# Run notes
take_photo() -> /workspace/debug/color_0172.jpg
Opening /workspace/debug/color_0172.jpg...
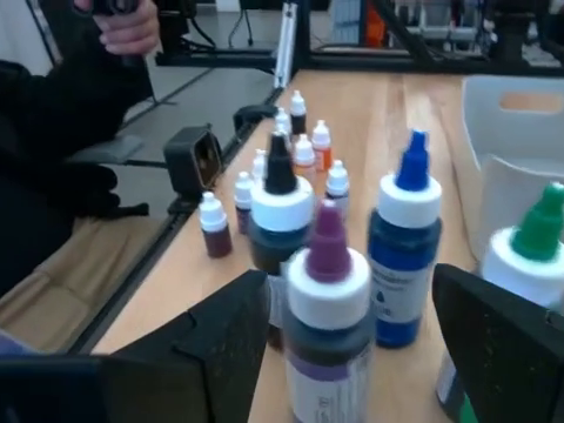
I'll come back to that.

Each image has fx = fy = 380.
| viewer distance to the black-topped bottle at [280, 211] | 0.163 meters. |
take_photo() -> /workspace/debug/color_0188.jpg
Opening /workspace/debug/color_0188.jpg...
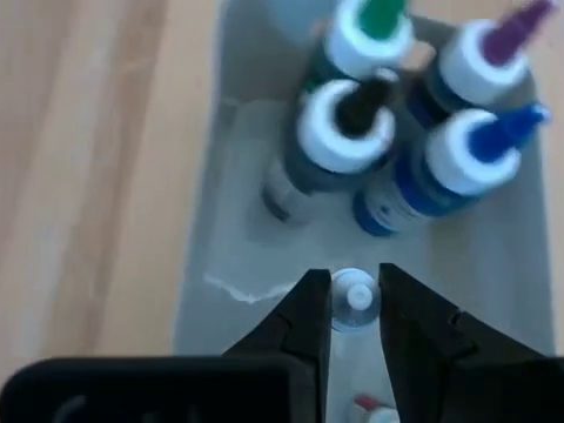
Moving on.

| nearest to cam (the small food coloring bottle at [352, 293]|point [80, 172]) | The small food coloring bottle at [352, 293]. |
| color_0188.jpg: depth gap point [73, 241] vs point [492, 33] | 0.063 meters. |
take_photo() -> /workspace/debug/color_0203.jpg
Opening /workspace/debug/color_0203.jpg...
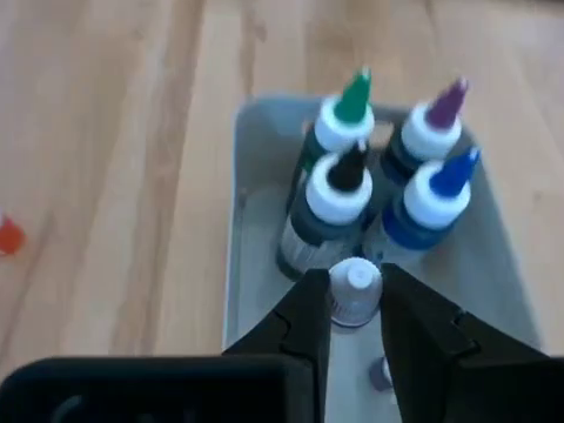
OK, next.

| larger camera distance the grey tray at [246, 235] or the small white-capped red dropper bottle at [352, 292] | The grey tray. |
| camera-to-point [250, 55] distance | 0.336 meters. |
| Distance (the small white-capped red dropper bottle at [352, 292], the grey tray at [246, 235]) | 0.168 meters. |
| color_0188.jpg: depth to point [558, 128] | 0.255 meters. |
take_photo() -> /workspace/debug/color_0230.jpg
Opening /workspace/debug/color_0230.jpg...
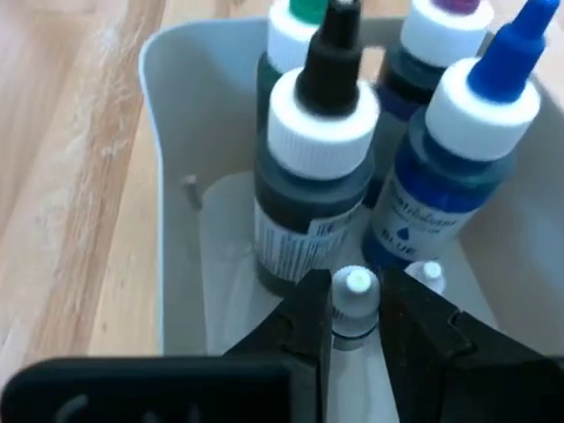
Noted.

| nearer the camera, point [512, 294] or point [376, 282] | Point [376, 282]. |
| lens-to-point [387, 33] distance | 0.145 meters. |
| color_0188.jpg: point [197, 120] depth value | 0.216 meters. |
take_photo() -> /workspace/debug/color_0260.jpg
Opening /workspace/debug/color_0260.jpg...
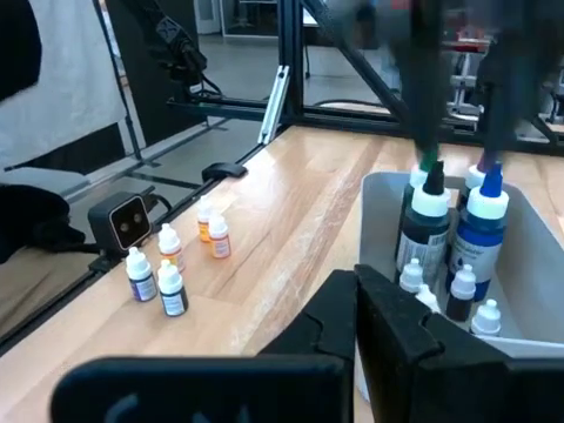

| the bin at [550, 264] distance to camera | 0.241 meters. |
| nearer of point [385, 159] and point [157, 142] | Point [385, 159]. |
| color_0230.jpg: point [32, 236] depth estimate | 0.179 meters. |
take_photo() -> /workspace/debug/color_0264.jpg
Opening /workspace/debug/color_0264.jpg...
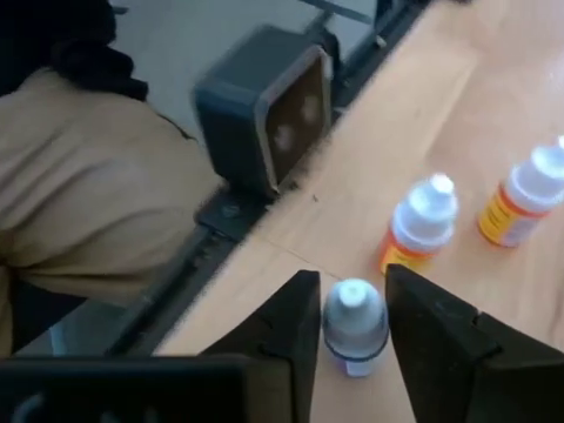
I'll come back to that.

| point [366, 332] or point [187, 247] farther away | Point [187, 247]. |
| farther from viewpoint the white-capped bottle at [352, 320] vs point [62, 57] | Point [62, 57]. |
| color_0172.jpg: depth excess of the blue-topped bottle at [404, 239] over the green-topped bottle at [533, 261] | 0.046 meters. |
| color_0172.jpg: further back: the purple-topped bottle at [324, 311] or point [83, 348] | Point [83, 348]. |
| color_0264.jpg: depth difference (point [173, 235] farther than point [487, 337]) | 0.345 meters. |
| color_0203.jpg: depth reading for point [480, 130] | 0.330 meters. |
